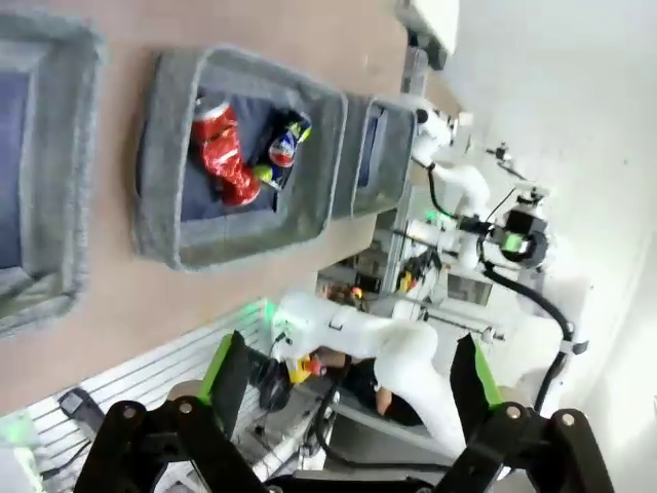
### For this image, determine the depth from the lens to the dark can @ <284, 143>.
I'd estimate 47.0 cm.

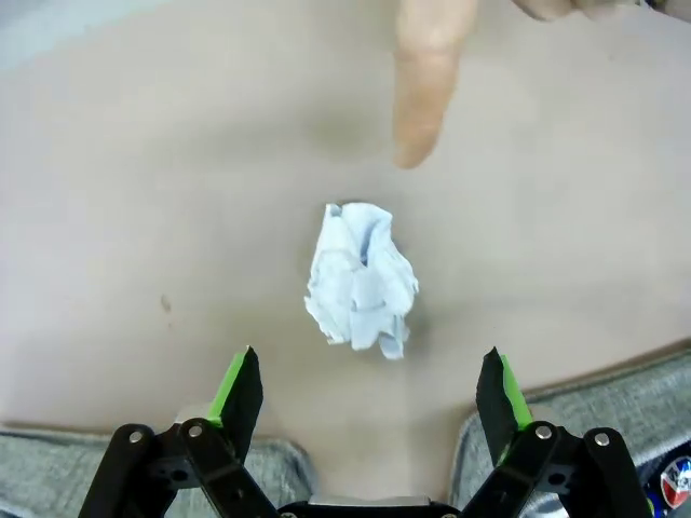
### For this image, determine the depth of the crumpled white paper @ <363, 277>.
I'd estimate 15.7 cm.

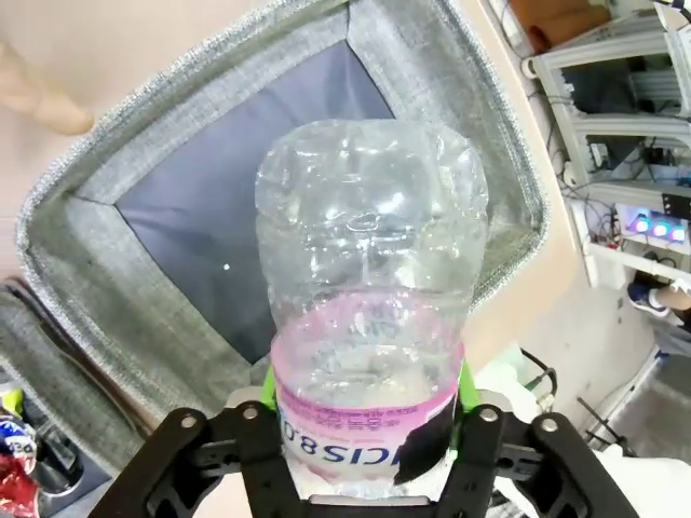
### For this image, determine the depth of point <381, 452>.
I'd estimate 8.9 cm.

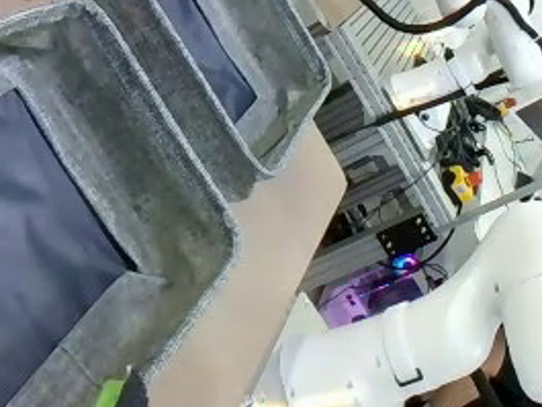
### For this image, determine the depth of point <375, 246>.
I'd estimate 222.2 cm.

